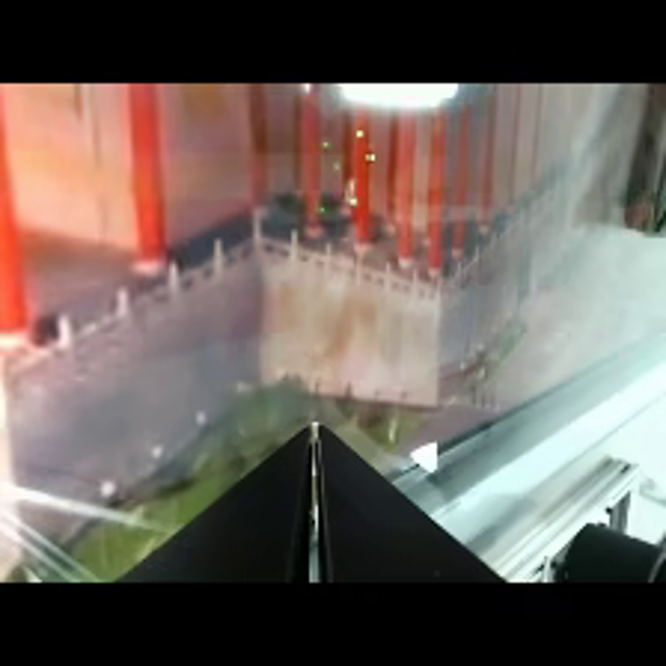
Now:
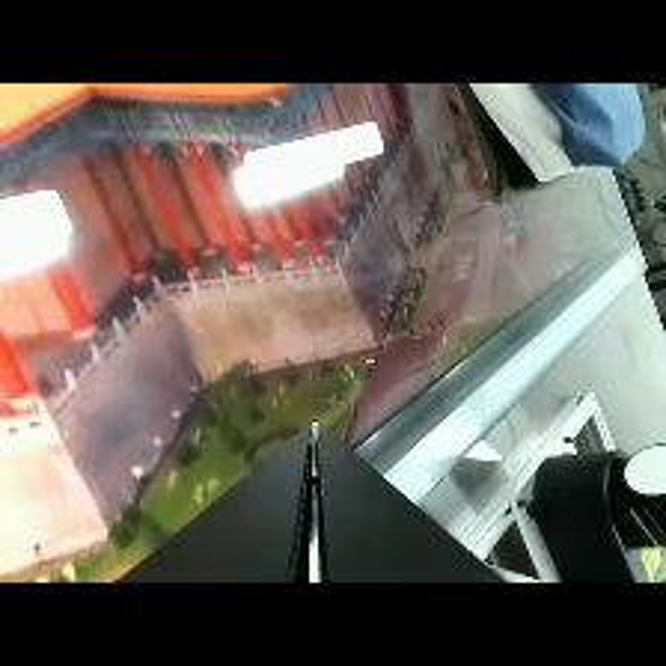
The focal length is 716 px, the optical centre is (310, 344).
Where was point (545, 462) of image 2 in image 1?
[584, 528]
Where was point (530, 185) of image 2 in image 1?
out of view
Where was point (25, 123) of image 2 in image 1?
out of view
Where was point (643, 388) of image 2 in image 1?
out of view
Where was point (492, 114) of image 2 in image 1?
out of view
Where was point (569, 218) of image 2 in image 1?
out of view
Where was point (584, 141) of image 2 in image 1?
out of view
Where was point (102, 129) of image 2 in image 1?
out of view
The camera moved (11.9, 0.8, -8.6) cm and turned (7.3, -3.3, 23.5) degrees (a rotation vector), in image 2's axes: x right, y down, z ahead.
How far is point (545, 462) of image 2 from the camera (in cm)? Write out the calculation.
In image 1: (584, 528)
Lens distortion: small
Corrected for the turn = (584, 528) rotated by (-7.3, 3.3, -23.5) degrees = (714, 490)
Shift in x = 714 - 545 = 169 px
Pixels from centre = 714 - 310 = 404 px
Depth = (focal length × move right - pixels from centre × move ahead) / shift = (716 × 11.9 - 404 × (-8.6)) / 169 = (8520.4 - (-3474.4)) / 169 = 11994.8 / 169 = 71.0 cm
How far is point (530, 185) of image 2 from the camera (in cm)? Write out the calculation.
In image 1: out of view, so can't triangulate
Depth by eye ≈ 80.9 cm
